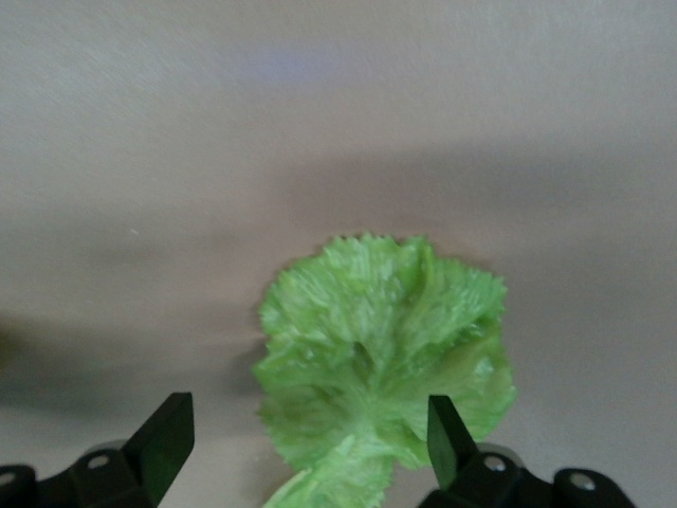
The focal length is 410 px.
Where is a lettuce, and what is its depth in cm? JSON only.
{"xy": [383, 350], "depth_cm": 18.3}
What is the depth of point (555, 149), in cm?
17.3
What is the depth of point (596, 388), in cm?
21.3
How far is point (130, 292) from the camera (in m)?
0.18
